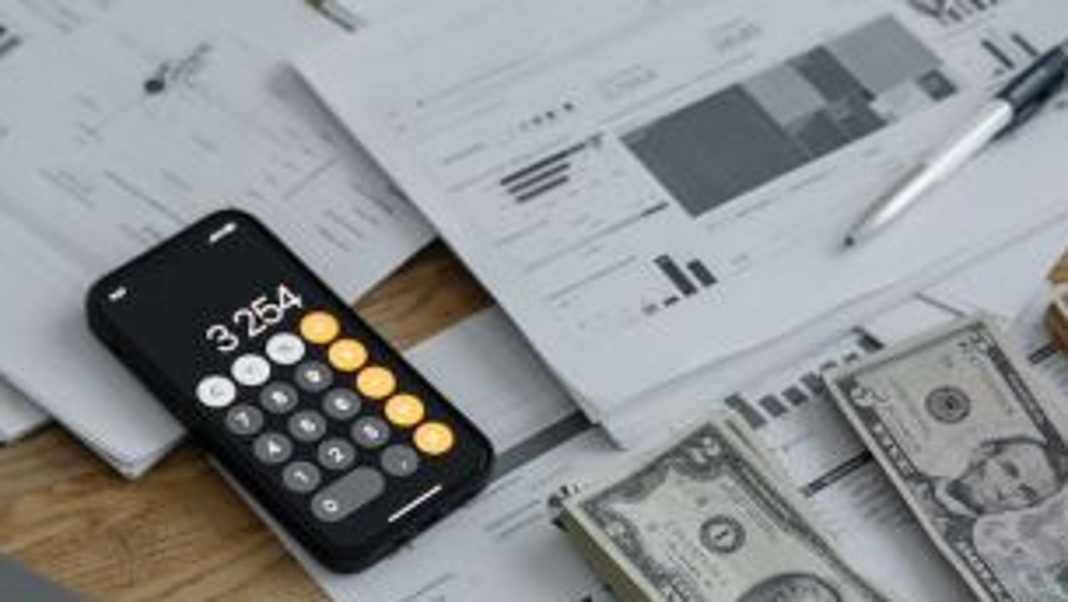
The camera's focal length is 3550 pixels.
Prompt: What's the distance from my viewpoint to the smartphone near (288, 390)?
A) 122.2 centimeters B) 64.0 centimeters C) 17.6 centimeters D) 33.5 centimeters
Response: A)

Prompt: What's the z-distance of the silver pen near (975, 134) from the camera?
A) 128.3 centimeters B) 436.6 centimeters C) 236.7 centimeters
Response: A)

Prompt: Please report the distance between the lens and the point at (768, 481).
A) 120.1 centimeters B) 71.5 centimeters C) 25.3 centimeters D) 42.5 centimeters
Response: A)

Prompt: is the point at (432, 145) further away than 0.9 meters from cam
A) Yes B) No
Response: A)

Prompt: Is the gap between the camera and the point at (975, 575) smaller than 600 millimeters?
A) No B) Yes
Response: A)

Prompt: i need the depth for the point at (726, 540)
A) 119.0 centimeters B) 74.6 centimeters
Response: A)

